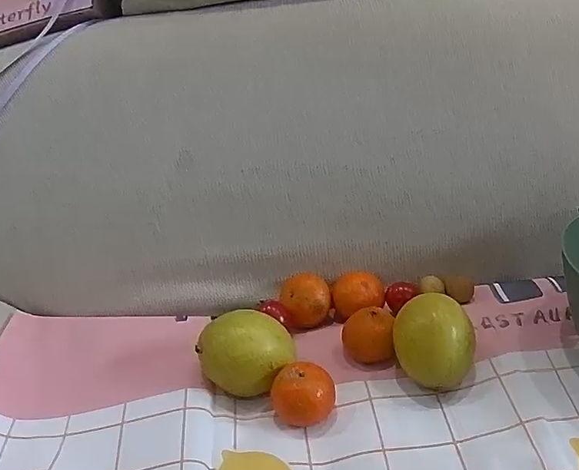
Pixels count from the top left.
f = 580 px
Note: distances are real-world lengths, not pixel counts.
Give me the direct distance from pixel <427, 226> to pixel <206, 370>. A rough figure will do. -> 24 centimetres
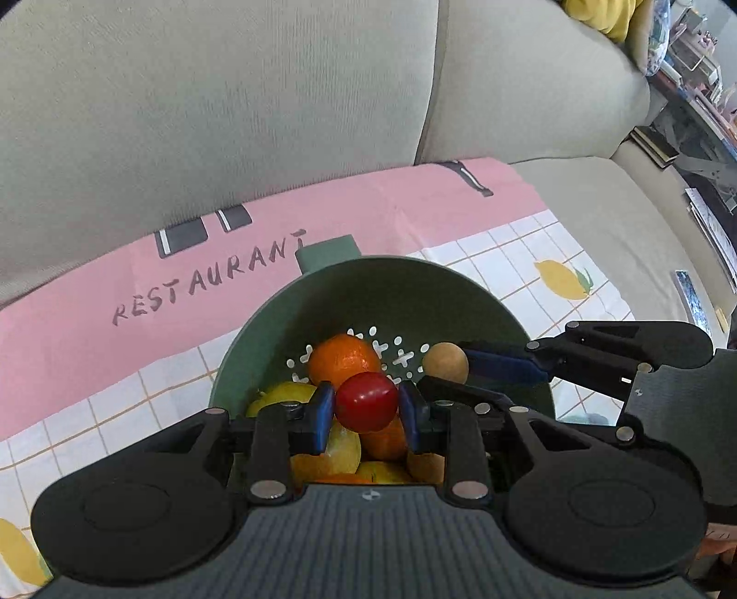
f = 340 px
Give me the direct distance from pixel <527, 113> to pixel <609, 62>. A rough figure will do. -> 34 centimetres
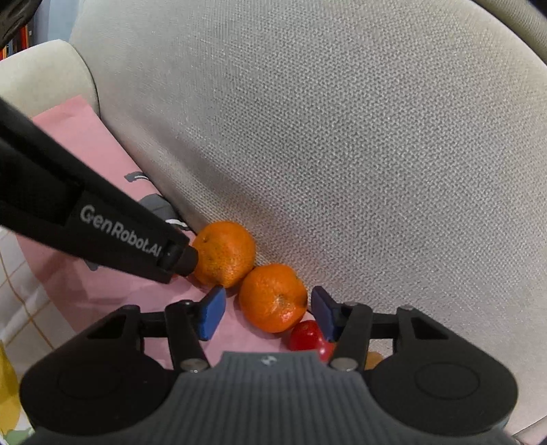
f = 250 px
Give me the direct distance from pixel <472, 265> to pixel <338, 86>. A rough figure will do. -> 12 centimetres
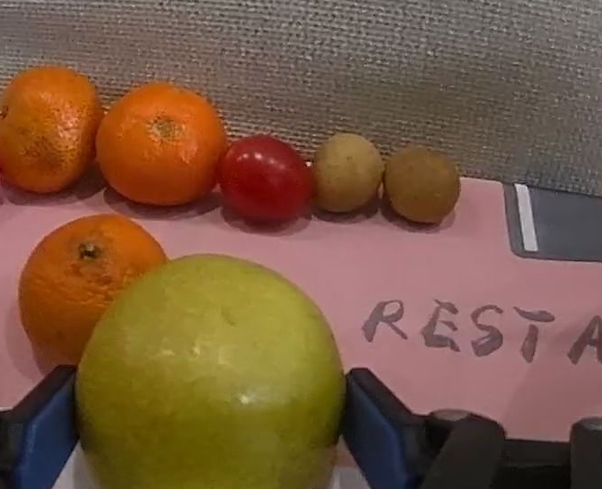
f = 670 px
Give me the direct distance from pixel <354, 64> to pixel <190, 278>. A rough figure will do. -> 14 centimetres
